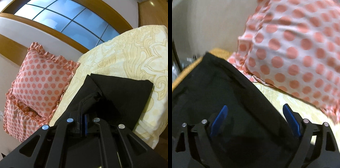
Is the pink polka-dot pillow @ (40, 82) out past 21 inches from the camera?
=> no
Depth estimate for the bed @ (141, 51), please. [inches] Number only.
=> 4.4
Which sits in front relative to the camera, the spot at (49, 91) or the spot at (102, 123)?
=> spot at (102, 123)
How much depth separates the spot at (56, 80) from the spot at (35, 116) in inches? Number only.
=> 3.1
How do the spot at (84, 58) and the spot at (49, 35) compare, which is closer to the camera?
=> spot at (84, 58)
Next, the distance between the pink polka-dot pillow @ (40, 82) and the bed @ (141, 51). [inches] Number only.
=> 18.8
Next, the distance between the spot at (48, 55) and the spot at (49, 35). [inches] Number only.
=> 8.7
